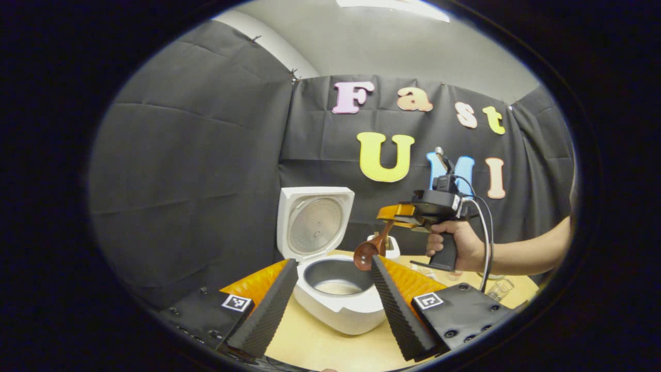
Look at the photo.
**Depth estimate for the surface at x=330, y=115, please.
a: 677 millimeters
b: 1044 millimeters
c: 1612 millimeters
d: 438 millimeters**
b

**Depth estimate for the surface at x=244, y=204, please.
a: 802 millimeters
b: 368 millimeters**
a

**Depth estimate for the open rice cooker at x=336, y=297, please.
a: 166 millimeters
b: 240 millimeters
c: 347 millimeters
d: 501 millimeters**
c

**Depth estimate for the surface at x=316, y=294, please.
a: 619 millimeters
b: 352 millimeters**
b

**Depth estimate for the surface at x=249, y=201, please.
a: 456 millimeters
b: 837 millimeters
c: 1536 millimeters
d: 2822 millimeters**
b

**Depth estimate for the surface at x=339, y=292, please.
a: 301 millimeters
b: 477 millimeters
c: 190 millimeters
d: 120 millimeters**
b

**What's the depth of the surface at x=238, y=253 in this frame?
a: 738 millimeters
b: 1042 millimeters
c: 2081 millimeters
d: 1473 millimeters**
a

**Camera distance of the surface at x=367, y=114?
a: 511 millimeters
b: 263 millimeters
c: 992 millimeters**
c

